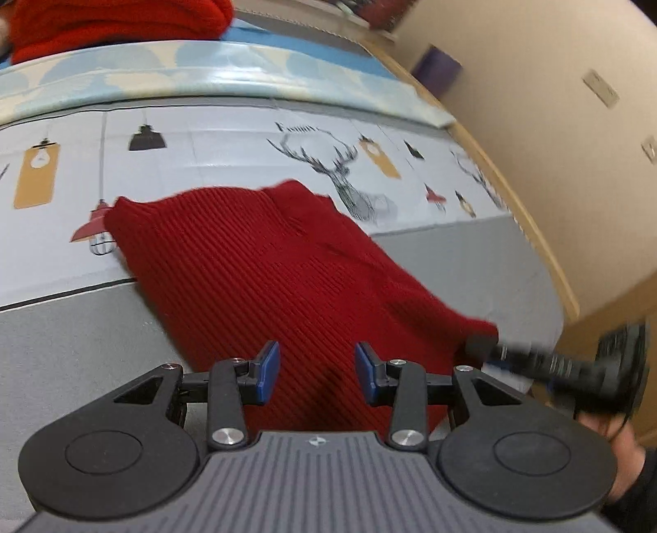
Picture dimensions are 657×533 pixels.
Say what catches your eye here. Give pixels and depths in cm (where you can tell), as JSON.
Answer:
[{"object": "dark red ribbed knit garment", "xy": [283, 271]}, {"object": "printed mat", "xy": [213, 164], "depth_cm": 38.5}]

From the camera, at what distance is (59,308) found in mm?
208

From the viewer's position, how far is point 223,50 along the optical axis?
55.3 centimetres

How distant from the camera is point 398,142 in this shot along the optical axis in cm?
68.4

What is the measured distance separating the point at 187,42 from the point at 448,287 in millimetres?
766

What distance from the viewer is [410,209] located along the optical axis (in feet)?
1.774

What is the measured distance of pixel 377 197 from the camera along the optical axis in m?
0.512

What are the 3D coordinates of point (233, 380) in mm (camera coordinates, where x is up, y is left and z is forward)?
(-33, 27, 88)

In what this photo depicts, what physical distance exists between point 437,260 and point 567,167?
0.981 metres

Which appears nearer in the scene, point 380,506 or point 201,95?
point 380,506

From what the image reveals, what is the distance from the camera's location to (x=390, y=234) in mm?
472

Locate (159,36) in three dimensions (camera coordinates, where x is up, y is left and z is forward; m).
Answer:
(0.553, 0.373, 0.472)

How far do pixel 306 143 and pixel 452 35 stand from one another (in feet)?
4.082

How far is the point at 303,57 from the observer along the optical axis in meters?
0.707

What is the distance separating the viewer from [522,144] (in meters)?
1.026

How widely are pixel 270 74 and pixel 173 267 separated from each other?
0.589 meters

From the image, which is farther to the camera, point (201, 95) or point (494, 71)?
point (494, 71)

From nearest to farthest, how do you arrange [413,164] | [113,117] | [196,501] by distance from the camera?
[196,501], [113,117], [413,164]
